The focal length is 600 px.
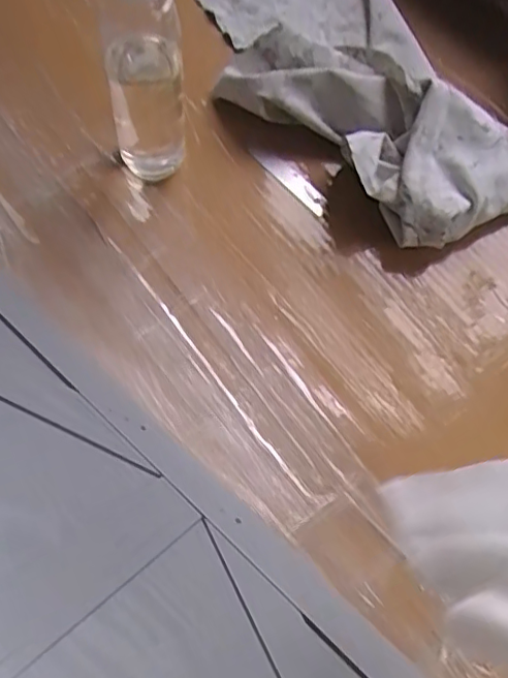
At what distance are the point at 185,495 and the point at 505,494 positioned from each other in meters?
0.21

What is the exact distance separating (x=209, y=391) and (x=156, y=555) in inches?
5.95

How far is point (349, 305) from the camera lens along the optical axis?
1.659ft

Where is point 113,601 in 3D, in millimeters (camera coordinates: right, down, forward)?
(-77, 144, 314)

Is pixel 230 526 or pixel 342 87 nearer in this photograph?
pixel 230 526

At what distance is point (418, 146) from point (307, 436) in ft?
0.80

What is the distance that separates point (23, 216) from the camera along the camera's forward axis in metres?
0.52

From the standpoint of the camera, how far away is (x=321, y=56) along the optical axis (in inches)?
21.18

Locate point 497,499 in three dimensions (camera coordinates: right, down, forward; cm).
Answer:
(11.4, 7.6, 28.7)

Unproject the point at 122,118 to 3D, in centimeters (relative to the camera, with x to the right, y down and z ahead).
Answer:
(-11.2, -18.4, 51.5)

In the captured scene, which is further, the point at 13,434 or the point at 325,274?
the point at 325,274

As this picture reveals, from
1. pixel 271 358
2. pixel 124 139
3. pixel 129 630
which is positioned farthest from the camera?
pixel 124 139

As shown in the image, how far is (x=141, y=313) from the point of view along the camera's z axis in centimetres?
48.9

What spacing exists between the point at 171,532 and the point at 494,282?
0.34 m

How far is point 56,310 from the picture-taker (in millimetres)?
492

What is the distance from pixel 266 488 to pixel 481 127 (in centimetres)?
33.2

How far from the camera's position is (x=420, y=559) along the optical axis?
28.6 cm

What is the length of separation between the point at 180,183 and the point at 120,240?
0.07 m

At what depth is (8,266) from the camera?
1.682 ft

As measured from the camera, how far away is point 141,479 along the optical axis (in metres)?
0.40

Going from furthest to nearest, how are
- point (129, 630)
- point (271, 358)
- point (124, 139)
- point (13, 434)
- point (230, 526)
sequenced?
point (124, 139) > point (271, 358) > point (230, 526) > point (13, 434) > point (129, 630)

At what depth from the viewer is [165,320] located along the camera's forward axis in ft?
1.61

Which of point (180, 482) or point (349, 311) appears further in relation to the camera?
point (349, 311)
